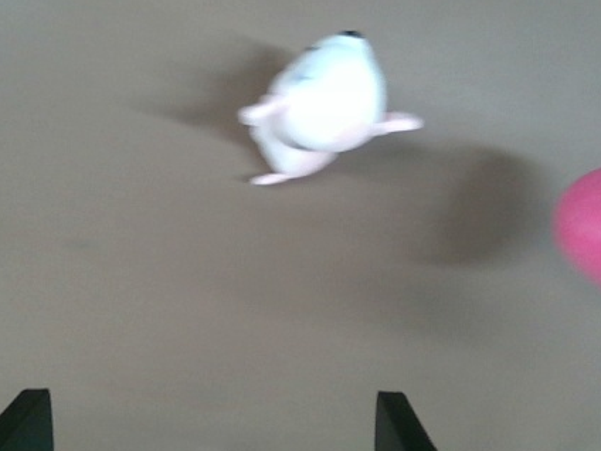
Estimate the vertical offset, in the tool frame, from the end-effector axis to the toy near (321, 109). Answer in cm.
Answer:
12.8 cm up
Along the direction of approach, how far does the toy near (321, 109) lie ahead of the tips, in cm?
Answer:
34.1 cm
